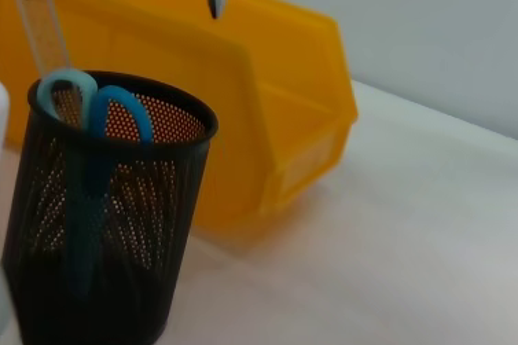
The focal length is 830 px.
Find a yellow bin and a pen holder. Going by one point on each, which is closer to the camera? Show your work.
Yellow bin: pixel (267, 63), depth ≈ 59.2 cm
Pen holder: pixel (102, 206), depth ≈ 34.2 cm
Comparison: 34.2 < 59.2
Closer to the camera: pen holder
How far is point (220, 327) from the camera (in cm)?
41.0
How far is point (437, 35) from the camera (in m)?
0.877
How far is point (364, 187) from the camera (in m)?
0.625
